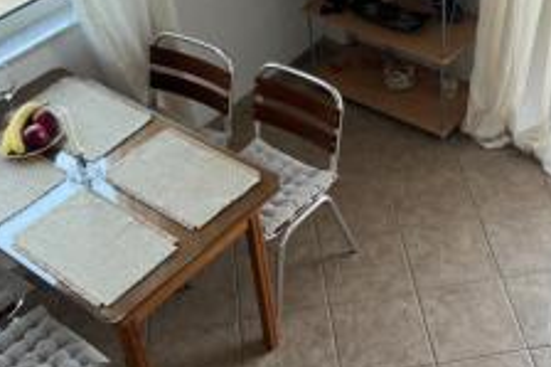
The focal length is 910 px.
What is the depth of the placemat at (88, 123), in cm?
314.5
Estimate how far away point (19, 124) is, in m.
2.938
